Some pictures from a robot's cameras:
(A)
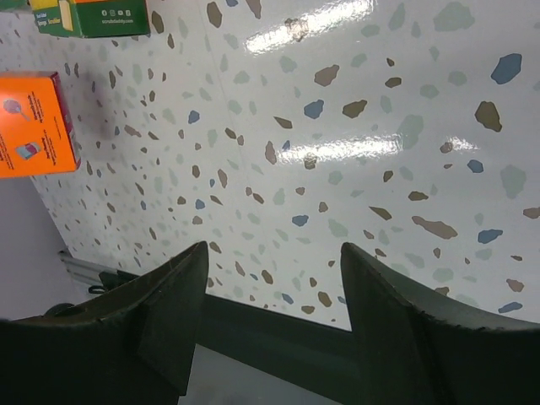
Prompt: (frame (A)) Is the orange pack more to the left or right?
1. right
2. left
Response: 2

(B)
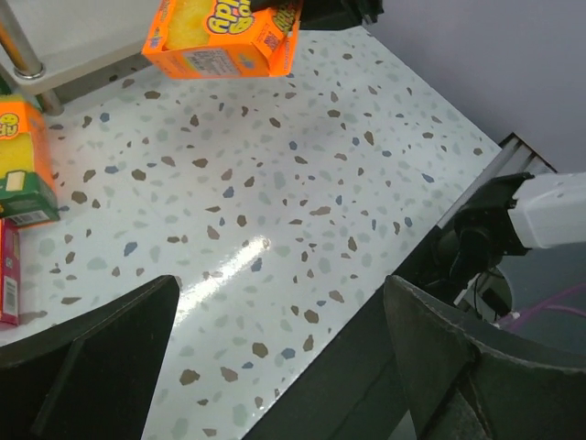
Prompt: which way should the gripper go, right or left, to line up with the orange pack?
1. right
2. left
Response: 2

